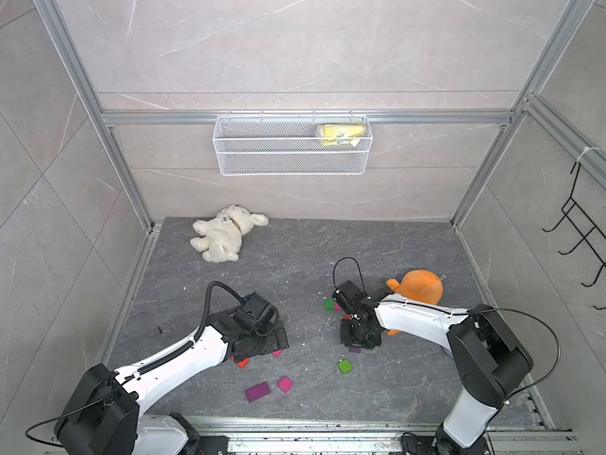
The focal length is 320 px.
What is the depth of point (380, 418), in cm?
80.3
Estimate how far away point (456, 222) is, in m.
1.250
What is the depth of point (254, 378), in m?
0.865
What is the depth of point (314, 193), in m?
1.174
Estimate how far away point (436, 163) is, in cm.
107.9
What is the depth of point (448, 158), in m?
1.058
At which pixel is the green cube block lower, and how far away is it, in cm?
(346, 366), 87.7 cm
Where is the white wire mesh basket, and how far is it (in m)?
(314, 145), 0.915 m
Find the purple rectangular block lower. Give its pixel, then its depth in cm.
(255, 392), 83.7 cm
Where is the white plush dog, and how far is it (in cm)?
(220, 243), 104.4 cm
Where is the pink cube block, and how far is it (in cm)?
(286, 384), 84.8 cm
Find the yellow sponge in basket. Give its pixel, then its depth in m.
(330, 134), 0.870 m
